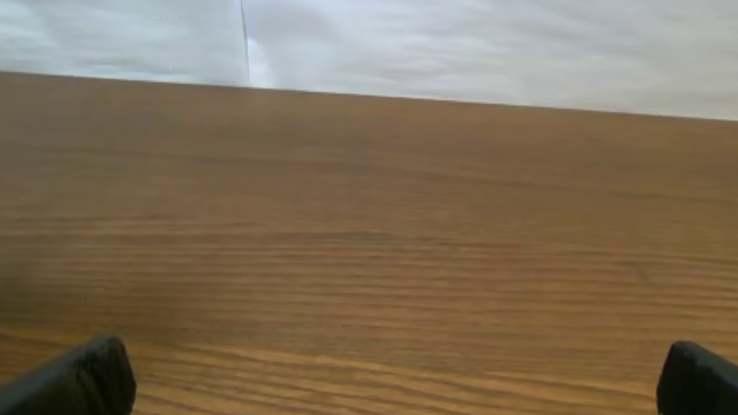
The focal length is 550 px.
Question: I'd like to know how much farther the surface at (609, 7) is than the surface at (327, 320) from where the camera is.
(A) 20.7 cm (B) 58.5 cm (C) 12.3 cm (D) 34.8 cm
Answer: A

Question: Need the farther of the surface at (133, 193) and the surface at (350, 375) from the camera.
(A) the surface at (350, 375) (B) the surface at (133, 193)
Answer: B

Question: Distance of the surface at (424, 218) from the lens?
(A) 82.8 cm (B) 43.5 cm
Answer: B

Question: Say whether the surface at (44, 15) sits closer to the lens than the surface at (735, 201) does.
(A) Yes (B) No
Answer: B

Question: Distance of the surface at (350, 375) relative to the surface at (424, 218)?
(A) 11.3 cm (B) 16.4 cm
Answer: B

